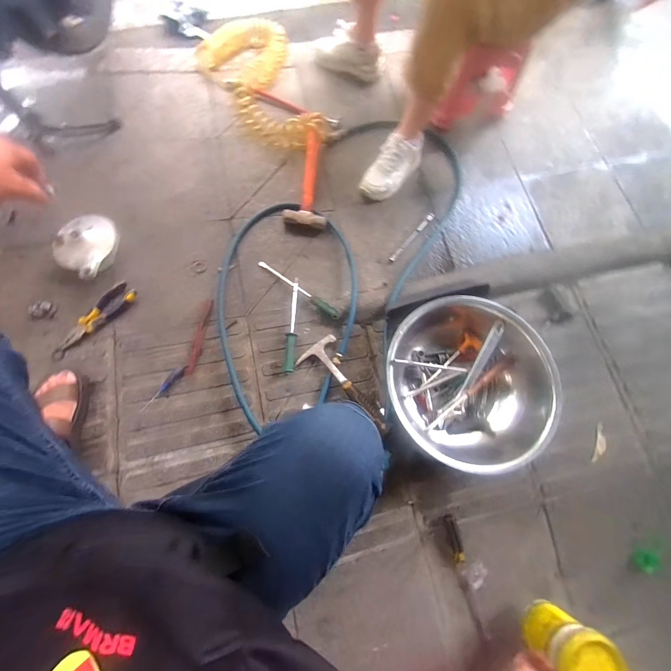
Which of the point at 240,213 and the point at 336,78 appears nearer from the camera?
the point at 240,213

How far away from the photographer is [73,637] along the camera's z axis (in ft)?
0.498

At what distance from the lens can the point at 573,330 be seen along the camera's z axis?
794 millimetres

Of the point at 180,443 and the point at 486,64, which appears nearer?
the point at 180,443

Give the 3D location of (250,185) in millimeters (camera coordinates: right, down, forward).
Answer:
(-253, -446, 894)

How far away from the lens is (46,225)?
760 mm

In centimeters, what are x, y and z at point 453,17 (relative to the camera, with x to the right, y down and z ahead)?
(22.4, -60.6, 57.2)

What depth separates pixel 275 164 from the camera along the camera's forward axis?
0.908 meters

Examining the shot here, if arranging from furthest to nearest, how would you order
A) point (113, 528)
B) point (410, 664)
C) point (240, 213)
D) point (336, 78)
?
point (336, 78)
point (240, 213)
point (410, 664)
point (113, 528)

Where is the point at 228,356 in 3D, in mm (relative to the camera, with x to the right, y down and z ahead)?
(-248, 48, 697)

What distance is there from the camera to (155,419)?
2.150 feet

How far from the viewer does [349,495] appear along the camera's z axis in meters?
0.319

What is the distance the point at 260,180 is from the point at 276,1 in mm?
863

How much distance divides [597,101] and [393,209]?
0.829 metres

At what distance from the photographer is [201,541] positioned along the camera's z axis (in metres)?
0.330

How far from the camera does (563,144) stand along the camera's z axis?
95.6 centimetres

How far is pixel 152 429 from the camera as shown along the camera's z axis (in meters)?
0.649

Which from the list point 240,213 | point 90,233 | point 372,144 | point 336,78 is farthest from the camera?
point 336,78

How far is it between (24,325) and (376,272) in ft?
2.908

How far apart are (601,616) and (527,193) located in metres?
1.143

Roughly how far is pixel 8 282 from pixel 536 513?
1.377 m

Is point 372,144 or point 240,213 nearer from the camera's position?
point 240,213

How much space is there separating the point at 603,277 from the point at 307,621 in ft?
3.609
